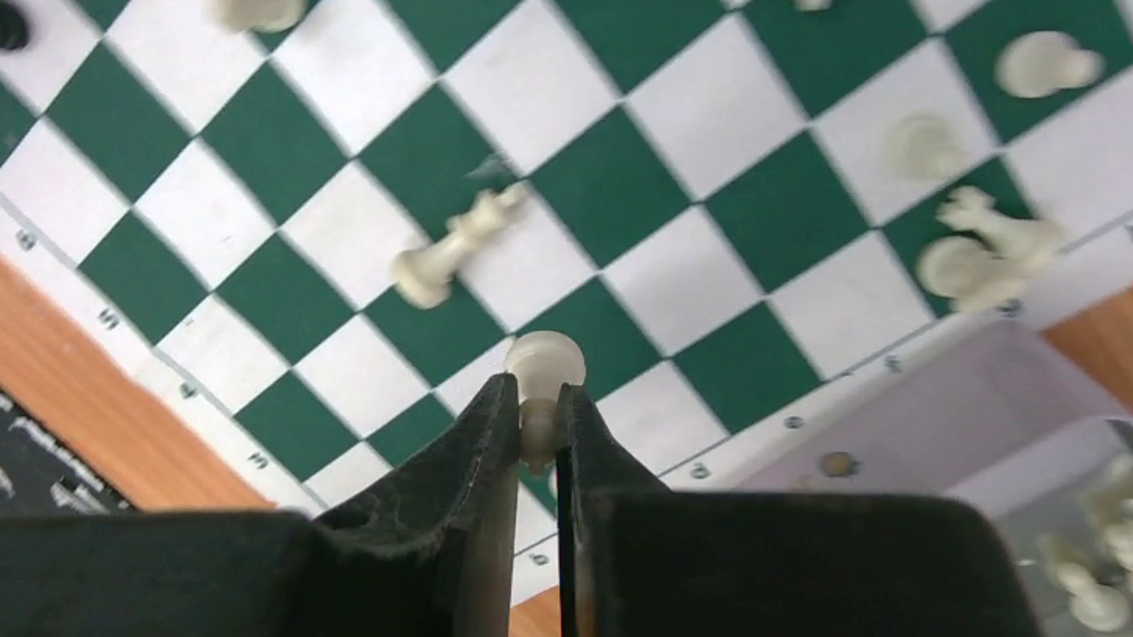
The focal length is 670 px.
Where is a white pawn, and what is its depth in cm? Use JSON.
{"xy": [1045, 67], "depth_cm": 16.6}
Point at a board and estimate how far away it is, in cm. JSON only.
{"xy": [202, 173], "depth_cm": 21.2}
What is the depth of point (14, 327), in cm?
24.8
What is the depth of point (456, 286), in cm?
21.8
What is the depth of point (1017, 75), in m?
0.168
